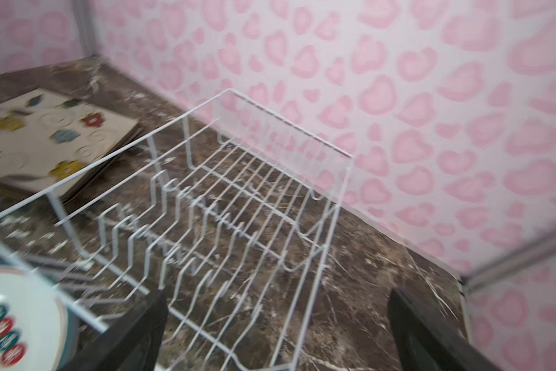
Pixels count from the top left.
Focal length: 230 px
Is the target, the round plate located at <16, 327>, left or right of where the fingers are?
left

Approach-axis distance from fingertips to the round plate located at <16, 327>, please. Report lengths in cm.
8.7

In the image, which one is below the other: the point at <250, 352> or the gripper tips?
the point at <250, 352>

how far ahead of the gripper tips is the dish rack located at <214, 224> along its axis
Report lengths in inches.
10.8

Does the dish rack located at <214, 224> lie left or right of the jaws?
left

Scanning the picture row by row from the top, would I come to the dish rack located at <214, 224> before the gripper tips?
yes

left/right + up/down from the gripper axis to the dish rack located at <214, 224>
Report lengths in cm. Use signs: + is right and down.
(-11.8, 18.5)

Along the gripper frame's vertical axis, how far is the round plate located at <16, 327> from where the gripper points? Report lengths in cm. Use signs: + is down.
16.7

